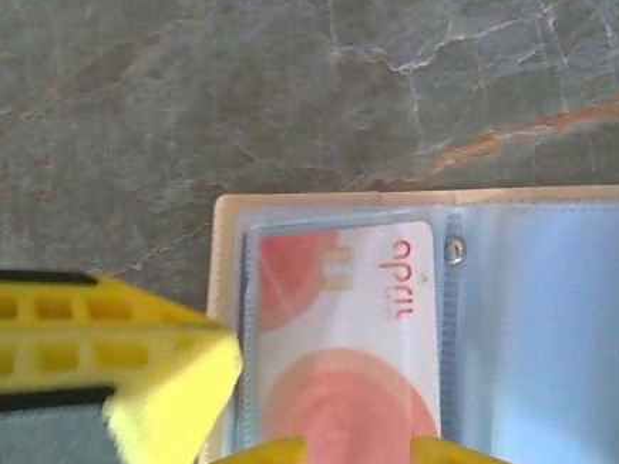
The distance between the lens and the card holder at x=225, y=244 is 18.2 centimetres.
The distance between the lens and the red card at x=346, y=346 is 14.6 centimetres.
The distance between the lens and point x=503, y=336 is 12.6 centimetres.
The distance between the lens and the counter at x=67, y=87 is 25.4 centimetres.
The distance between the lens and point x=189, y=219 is 20.1 centimetres.
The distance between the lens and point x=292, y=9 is 18.3 centimetres.
